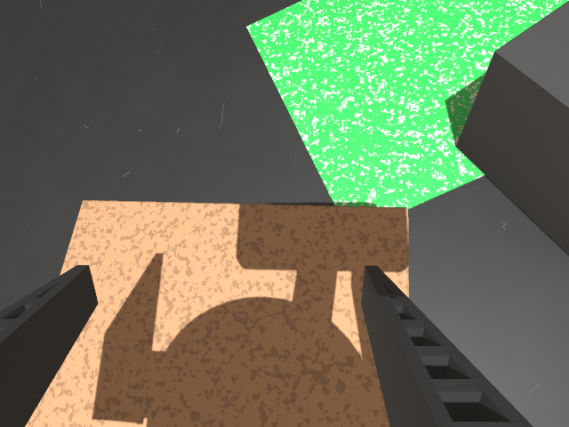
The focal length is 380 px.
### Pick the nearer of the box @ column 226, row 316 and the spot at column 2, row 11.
box @ column 226, row 316

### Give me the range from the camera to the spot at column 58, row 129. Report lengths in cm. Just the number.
35.5

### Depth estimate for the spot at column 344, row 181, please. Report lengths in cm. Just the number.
27.8

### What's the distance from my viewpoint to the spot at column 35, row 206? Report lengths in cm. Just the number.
32.7

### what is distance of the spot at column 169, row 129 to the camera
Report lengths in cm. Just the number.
32.9

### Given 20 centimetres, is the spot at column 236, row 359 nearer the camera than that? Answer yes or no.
yes

